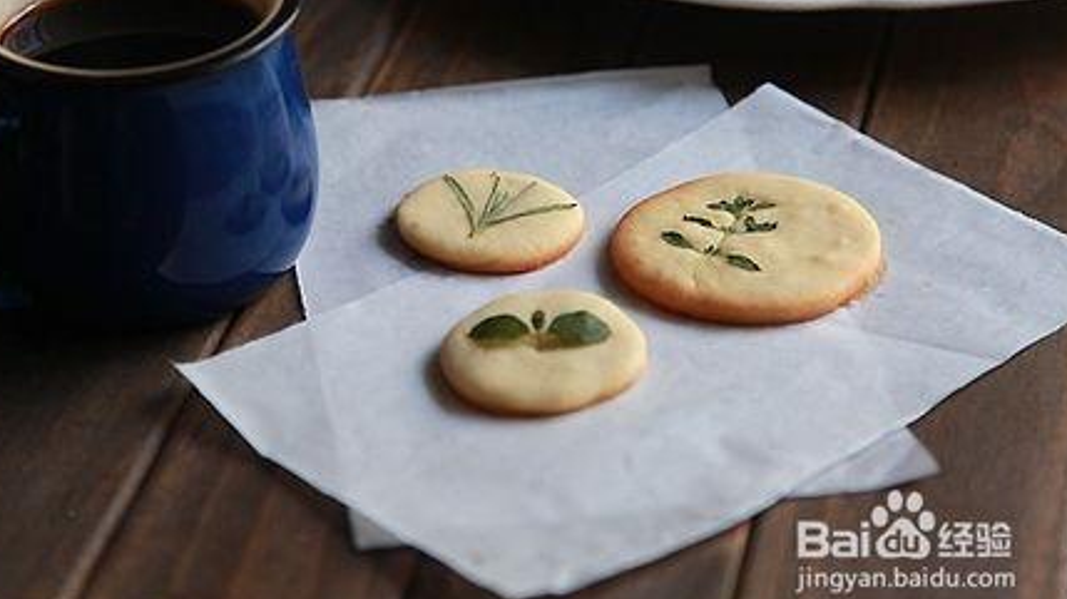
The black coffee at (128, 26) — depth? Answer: The depth is 73.8 centimetres.
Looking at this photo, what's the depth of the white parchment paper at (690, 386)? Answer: It's 70.6 centimetres away.
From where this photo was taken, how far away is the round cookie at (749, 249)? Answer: I'd say 73.7 centimetres.
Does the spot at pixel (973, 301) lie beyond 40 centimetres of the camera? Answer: yes
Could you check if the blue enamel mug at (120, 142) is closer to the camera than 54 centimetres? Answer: no
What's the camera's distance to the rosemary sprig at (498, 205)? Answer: Roughly 76.5 centimetres from the viewpoint.
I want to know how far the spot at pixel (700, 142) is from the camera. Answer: The depth is 79.9 centimetres.
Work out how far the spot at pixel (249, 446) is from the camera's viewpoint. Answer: I'd say 70.1 centimetres.
